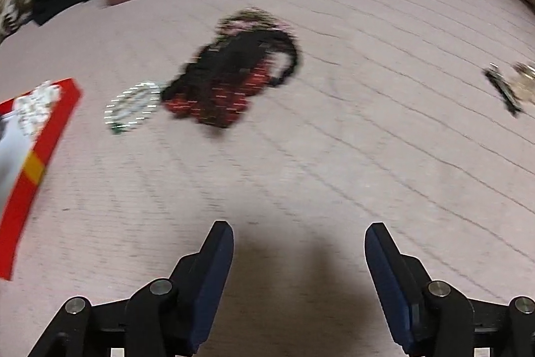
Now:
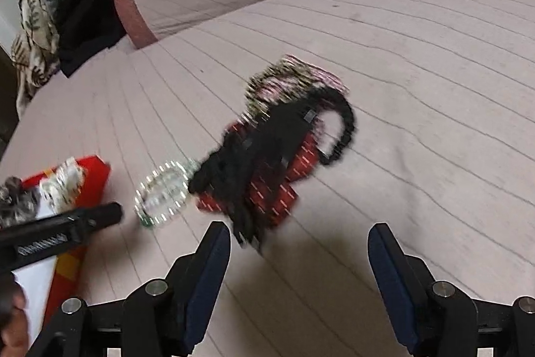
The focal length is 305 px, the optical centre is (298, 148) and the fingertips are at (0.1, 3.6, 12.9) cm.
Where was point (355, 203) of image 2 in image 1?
[294, 110]
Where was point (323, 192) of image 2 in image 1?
[269, 103]
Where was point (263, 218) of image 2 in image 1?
[219, 113]
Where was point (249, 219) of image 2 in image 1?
[208, 113]
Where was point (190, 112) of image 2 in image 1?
[163, 52]
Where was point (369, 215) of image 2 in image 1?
[303, 118]
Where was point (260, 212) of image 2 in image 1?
[217, 109]
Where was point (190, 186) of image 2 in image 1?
[159, 97]
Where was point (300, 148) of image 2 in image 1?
[255, 67]
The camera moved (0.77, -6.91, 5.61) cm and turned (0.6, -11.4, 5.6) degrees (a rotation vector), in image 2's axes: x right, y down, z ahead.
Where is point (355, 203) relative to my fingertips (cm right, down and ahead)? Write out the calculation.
In image 1: (294, 110)
Lens distortion: small
Corrected for the turn = (294, 110) rotated by (-0.6, 11.4, -5.6) degrees = (352, 110)
Shift in y = 110 - 203 = -93 px
Pixels from centre = 110 - 148 = -38 px
Depth = (focal length · move down - pixels from centre · move ahead) / shift = (305 · (-6.91) - (-38) · 5.61) / (-93) = (-2107.55 - (-213.18)) / (-93) = -1894.37 / (-93) = 20.4 cm
Right of the camera = (x - centre x) · depth / focal length = (355 - 298) · 20.4 / 305 = 3.8 cm
Down from the camera = (y - centre y) · depth / focal length = (203 - 148) · 20.4 / 305 = 3.7 cm
From the fingertips = (right, down, depth) - fingertips = (3.8, 3.7, 20.4) - (0.1, 3.6, 12.9) = (3.7, 0.1, 7.5) cm
Between the fingers? no
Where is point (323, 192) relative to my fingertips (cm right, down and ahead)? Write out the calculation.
In image 1: (269, 103)
Lens distortion: small
Corrected for the turn = (269, 103) rotated by (-0.6, 11.4, -5.6) degrees = (326, 106)
Shift in y = 106 - 192 = -86 px
Pixels from centre = 106 - 148 = -42 px
Depth = (focal length · move down - pixels from centre · move ahead) / shift = (305 · (-6.91) - (-42) · 5.61) / (-86) = (-2107.55 - (-235.62)) / (-86) = -1871.93 / (-86) = 21.8 cm
Right of the camera = (x - centre x) · depth / focal length = (323 - 298) · 21.8 / 305 = 1.8 cm
Down from the camera = (y - centre y) · depth / focal length = (192 - 148) · 21.8 / 305 = 3.1 cm
From the fingertips = (right, down, depth) - fingertips = (1.8, 3.1, 21.8) - (0.1, 3.6, 12.9) = (1.7, -0.5, 8.9) cm
Between the fingers? no
